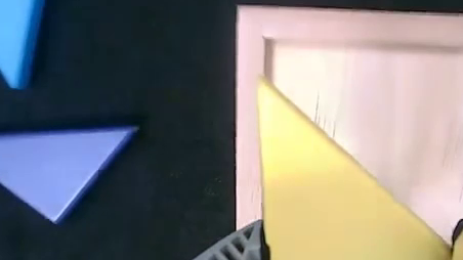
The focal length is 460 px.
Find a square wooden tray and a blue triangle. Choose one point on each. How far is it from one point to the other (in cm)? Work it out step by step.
Square wooden tray: at (449, 103), depth ≈ 16.9 cm
Blue triangle: at (48, 169), depth ≈ 16.2 cm
Offset across the image ≈ 14.3 cm
Depth offset = 16.9 - 16.2 = 0.7 cm
Distance = √(offset across the image² + depth offset²) = √(14.3² + 0.7²) = 14.3 cm
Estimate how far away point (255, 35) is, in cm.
15.9
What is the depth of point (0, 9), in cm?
15.1
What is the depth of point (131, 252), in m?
0.18
